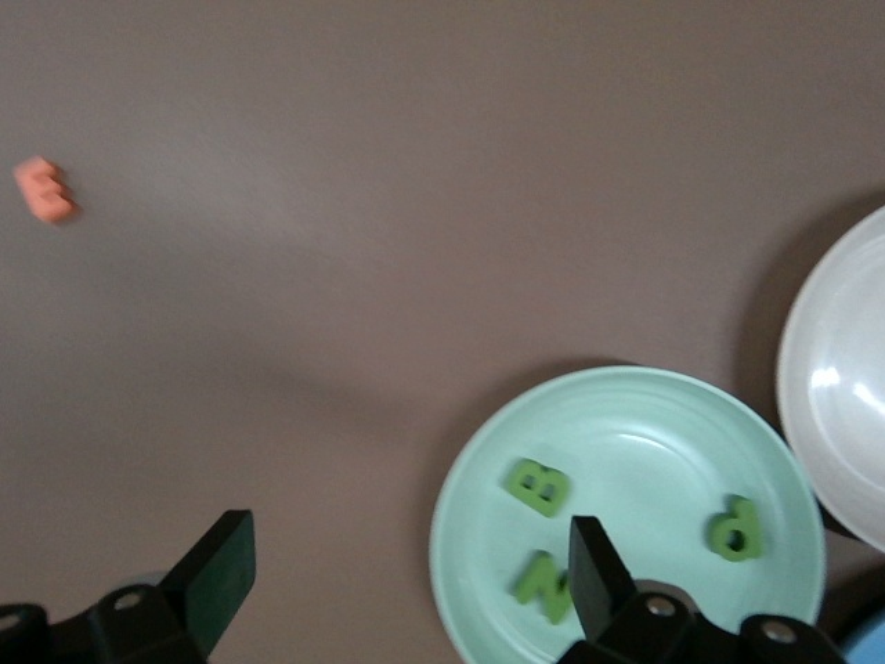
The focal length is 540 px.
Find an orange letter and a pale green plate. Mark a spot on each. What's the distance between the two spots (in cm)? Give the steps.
Orange letter: at (44, 188), depth ≈ 30.6 cm
Pale green plate: at (650, 430), depth ≈ 28.9 cm
Offset across the image ≈ 36.7 cm
Depth offset = 30.6 − 28.9 = 1.7 cm
Total distance = √(offset across the image² + depth offset²) = √(36.7² + 1.7²) = 36.7 cm
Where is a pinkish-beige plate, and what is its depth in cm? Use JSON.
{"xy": [844, 375], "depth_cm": 28.3}
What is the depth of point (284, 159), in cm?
30.5
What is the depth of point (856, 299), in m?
0.280
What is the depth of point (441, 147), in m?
0.300
